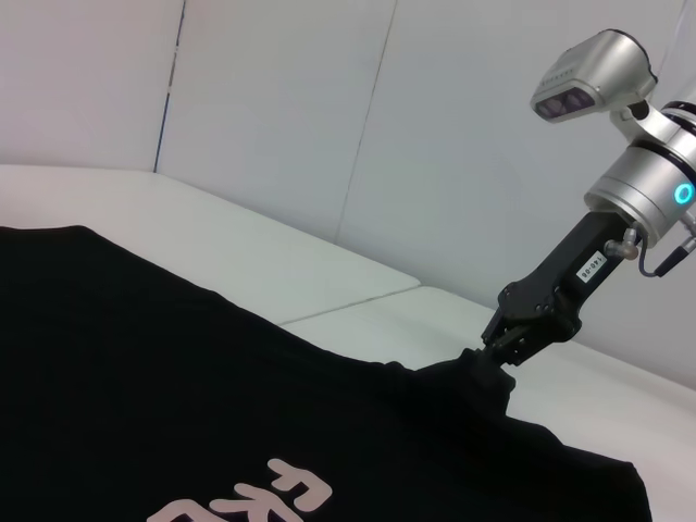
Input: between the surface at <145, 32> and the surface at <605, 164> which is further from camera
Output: The surface at <145, 32>.
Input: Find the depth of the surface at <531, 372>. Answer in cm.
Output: 69.5 centimeters.
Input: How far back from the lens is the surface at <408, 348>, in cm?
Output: 66.9 centimeters.
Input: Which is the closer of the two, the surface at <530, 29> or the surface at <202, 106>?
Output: The surface at <530, 29>.
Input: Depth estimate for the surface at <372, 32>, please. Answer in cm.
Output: 92.7 centimeters.
